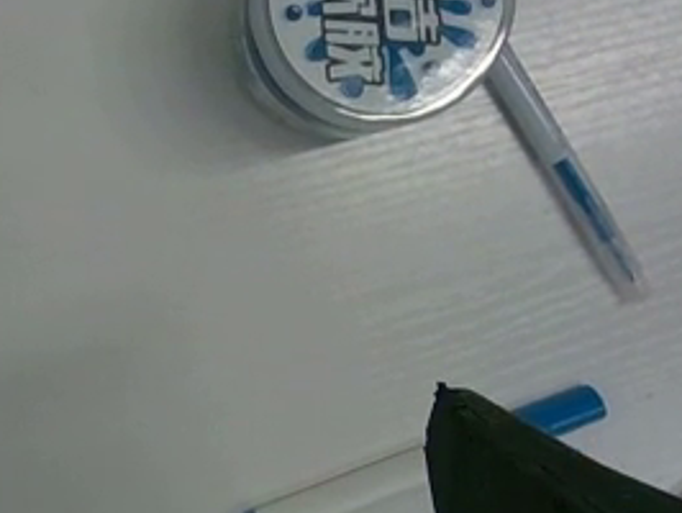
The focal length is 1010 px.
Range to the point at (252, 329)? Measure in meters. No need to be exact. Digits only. 0.32
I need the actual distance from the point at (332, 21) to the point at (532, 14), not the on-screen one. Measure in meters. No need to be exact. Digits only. 0.10
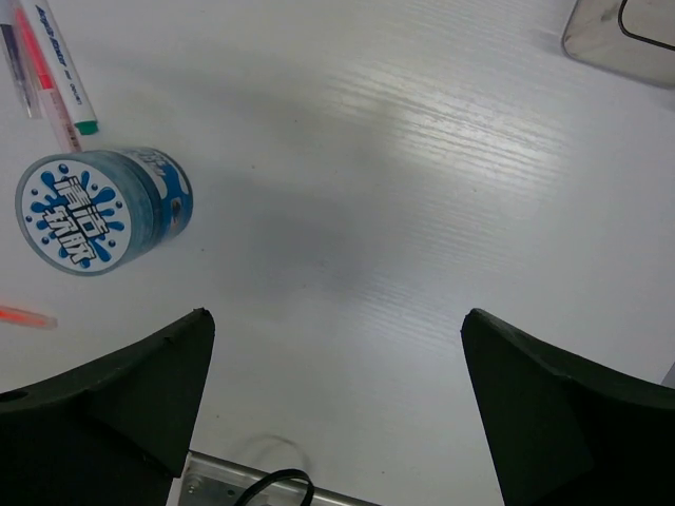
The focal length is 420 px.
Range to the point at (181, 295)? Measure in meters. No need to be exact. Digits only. 0.29
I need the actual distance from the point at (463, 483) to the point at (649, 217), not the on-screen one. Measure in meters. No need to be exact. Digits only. 0.24
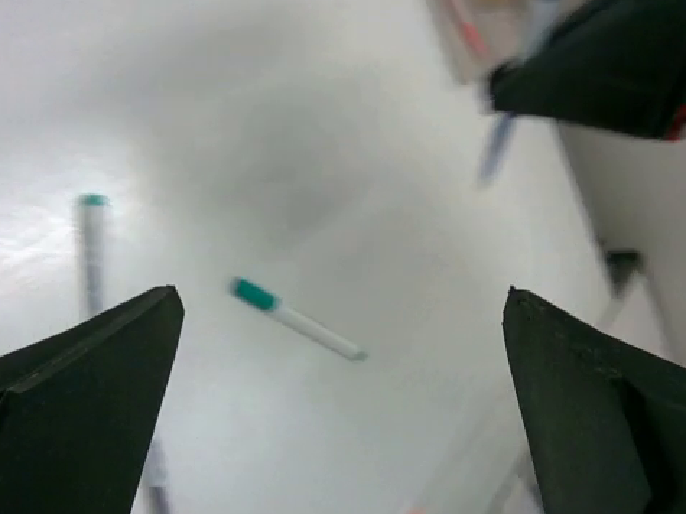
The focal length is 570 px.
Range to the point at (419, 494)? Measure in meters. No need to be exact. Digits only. 0.49
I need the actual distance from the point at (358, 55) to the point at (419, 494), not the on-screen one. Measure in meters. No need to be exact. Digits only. 0.38
